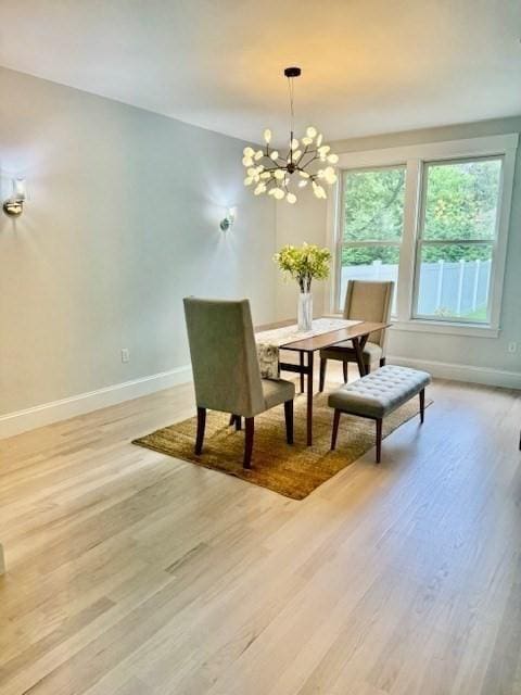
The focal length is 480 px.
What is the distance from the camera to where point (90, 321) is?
3992 millimetres

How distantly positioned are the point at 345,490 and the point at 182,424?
4.93 feet

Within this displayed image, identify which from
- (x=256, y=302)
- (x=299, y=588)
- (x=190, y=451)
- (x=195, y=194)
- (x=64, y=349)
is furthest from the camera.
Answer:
(x=256, y=302)

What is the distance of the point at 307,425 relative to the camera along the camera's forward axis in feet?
11.0

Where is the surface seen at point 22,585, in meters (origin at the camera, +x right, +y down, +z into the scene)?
(-0.96, 0.96, 1.94)

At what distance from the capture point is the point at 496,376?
4.88 meters

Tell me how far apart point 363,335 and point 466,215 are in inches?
81.3

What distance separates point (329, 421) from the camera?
12.6 feet

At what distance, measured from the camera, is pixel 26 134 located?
3387 millimetres

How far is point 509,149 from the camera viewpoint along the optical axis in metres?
4.51

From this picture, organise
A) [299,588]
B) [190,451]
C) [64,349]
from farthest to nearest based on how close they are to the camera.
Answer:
[64,349] → [190,451] → [299,588]

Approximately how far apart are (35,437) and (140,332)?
4.44 feet

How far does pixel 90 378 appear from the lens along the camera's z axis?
4.06 metres

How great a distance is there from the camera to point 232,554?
215 cm

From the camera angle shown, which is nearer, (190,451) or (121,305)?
(190,451)

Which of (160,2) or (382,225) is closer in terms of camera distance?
(160,2)

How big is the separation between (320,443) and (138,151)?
294cm

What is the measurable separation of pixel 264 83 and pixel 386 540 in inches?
123

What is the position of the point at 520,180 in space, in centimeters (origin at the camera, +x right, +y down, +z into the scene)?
(245, -157, 452)

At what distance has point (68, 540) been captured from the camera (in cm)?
225

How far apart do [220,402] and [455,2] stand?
246 centimetres

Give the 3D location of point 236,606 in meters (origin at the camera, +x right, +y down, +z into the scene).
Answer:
(-0.09, 0.99, 1.83)
